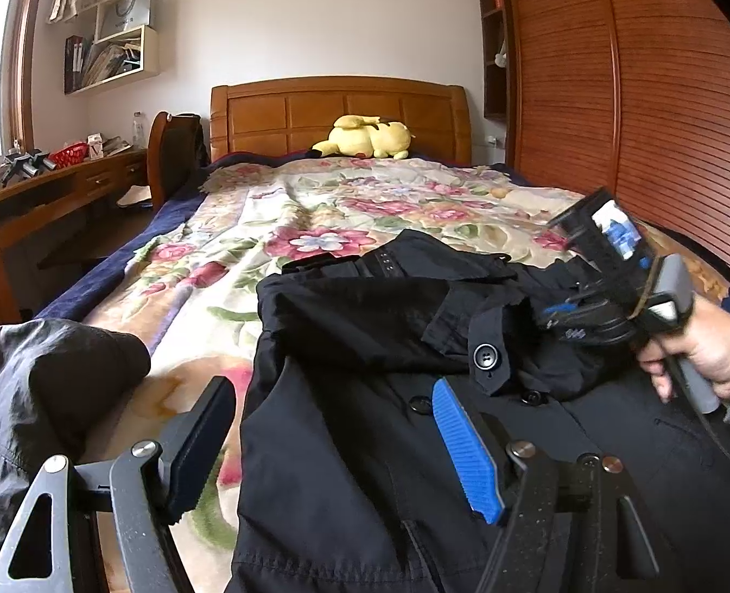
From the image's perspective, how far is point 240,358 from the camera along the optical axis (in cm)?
32.2

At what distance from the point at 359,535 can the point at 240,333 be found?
0.891 feet

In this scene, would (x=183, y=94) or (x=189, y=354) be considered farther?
(x=183, y=94)

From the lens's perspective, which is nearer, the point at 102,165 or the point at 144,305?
the point at 144,305

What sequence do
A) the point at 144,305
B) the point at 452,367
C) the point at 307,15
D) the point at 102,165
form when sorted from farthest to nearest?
the point at 307,15
the point at 102,165
the point at 144,305
the point at 452,367

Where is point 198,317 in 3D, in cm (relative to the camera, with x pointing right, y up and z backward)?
(-21.1, -2.7, -38.8)

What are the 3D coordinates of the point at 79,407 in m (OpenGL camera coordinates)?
(-0.231, -0.092, -0.189)

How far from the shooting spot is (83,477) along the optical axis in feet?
0.181

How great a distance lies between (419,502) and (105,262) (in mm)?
717

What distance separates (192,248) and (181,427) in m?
0.652

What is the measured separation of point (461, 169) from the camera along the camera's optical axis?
1527 millimetres

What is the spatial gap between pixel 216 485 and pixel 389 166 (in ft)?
4.742

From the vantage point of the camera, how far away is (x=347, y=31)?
1.477 meters

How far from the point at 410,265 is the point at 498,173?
1305 millimetres

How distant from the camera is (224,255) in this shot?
56.4cm

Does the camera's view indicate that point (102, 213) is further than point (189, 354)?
Yes

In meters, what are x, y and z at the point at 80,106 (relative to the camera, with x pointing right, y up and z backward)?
(-1.650, 1.155, -1.187)

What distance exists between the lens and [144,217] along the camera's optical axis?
3.505ft

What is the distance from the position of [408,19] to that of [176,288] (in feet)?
6.647

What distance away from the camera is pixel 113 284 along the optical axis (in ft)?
1.461

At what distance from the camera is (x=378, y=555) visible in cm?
13.8

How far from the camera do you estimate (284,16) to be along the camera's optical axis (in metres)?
1.363

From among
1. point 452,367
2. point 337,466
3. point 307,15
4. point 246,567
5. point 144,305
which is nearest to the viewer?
point 246,567
